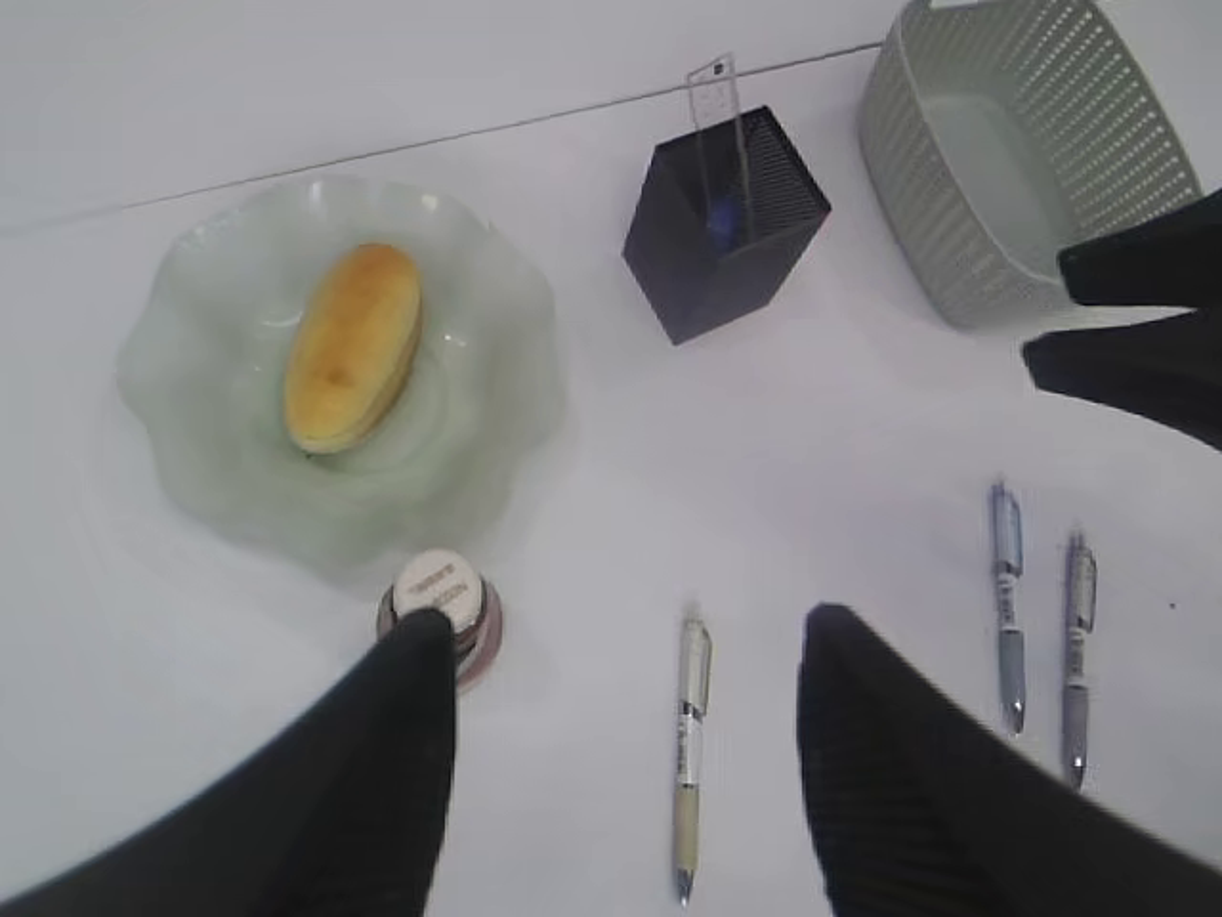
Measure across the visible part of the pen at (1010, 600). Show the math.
True size ≈ 14.5 cm
Edges: (1004, 482), (1017, 733)
Size in pixels = √((1017 - 1004)² + (733 - 482)²) = 251 px
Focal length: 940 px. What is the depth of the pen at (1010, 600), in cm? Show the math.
Distance = focal length · true size / size in pixels = 940 · 14.5 / 251 = 54.3 cm
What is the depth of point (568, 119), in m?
0.615
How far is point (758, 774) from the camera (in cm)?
49.6
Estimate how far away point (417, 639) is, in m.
0.107
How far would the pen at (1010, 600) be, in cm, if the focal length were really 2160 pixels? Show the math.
Distance = focal length · true size / size in pixels = 2160 · 14.5 / 251 = 124.8 cm
